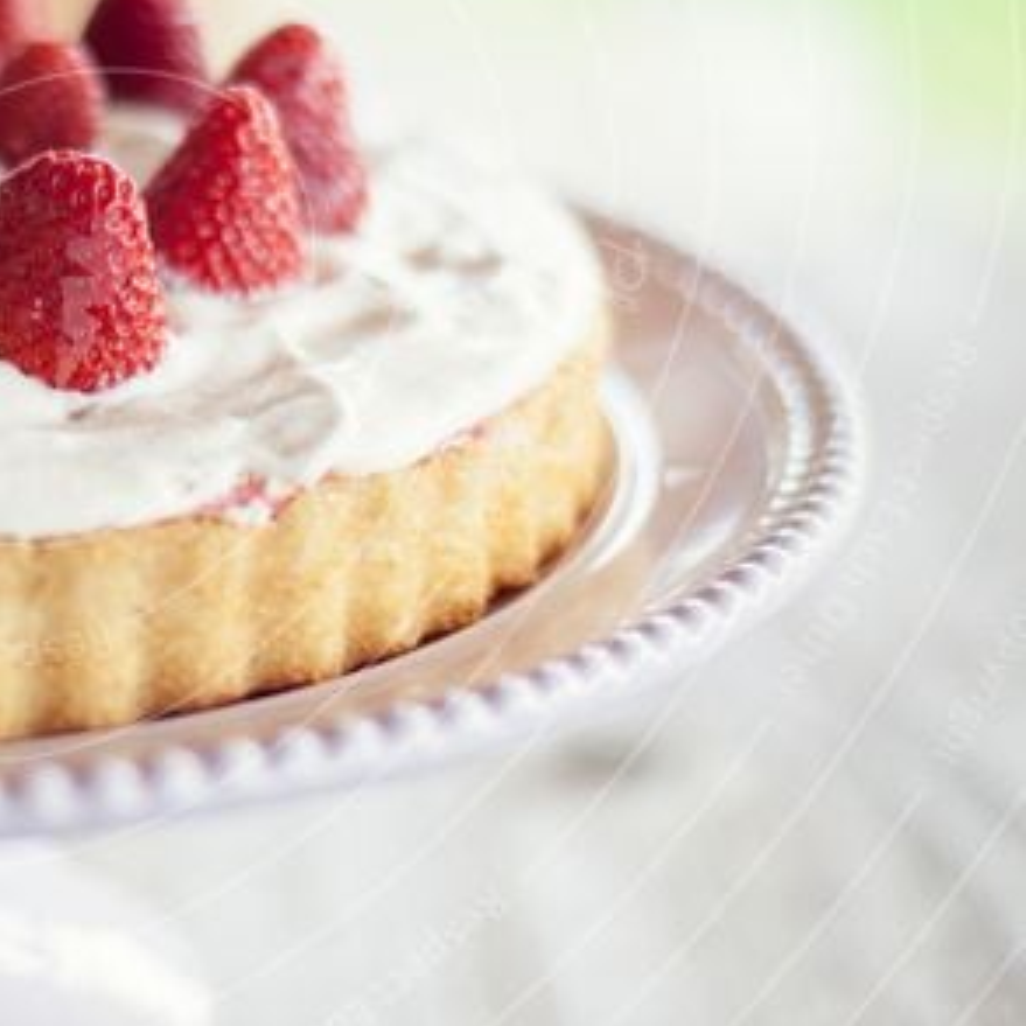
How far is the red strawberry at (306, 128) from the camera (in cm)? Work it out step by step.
Edge pixels: (261, 36), (360, 220)
True size ≈ 3.5 cm
Size in pixels = √((360 - 261)² + (220 - 36)²) = 209 px
Focal length ≈ 4790 px
Distance from the camera = focal length × true size / size in pixels = 4790 × 3.5 / 209 = 80.2 cm
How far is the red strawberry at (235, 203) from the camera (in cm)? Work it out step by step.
Edge pixels: (226, 85), (226, 296)
True size ≈ 3.3 cm
Size in pixels = 296 - 85 = 211 px
Distance from the camera = focal length × true size / size in pixels = 4790 × 3.3 / 211 = 74.9 cm
